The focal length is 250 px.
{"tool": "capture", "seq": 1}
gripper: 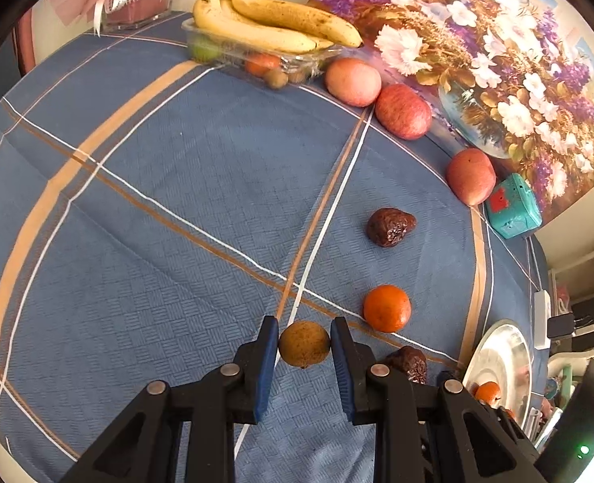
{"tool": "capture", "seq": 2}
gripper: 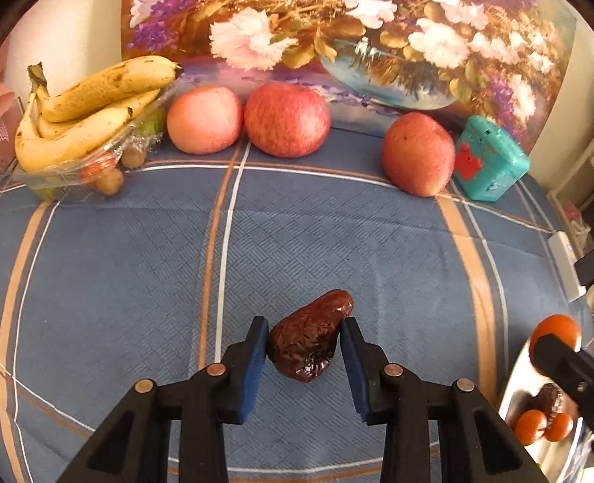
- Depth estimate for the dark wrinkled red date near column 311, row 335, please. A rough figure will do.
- 11 centimetres
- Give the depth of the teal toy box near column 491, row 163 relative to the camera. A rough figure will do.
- 20 centimetres
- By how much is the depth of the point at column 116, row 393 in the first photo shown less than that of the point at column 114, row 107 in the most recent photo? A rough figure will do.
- 4 centimetres
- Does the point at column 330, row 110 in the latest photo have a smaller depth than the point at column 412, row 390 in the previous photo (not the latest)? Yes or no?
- no
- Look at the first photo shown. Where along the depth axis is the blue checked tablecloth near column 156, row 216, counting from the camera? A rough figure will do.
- 16 centimetres
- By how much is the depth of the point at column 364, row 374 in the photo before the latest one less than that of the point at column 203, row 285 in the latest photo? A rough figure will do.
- 8 centimetres
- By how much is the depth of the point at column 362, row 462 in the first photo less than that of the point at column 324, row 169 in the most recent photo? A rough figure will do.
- 8 centimetres
